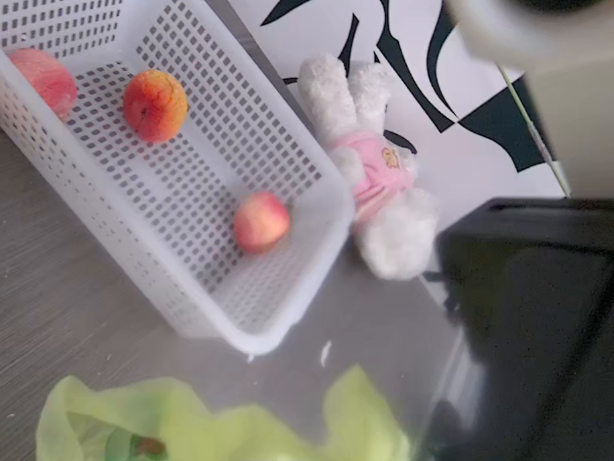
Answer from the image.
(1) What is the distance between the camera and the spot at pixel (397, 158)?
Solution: roughly 70.5cm
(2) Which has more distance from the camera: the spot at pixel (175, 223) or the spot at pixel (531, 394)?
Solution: the spot at pixel (175, 223)
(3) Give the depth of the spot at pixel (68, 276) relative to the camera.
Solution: roughly 34.5cm
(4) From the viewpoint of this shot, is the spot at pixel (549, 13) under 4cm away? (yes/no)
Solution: no
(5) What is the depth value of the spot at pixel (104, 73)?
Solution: roughly 47.2cm
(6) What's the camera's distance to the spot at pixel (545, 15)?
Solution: roughly 8.4cm
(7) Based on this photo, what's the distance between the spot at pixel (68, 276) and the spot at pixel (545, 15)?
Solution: roughly 36.0cm
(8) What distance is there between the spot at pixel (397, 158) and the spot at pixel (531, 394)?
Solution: roughly 63.9cm
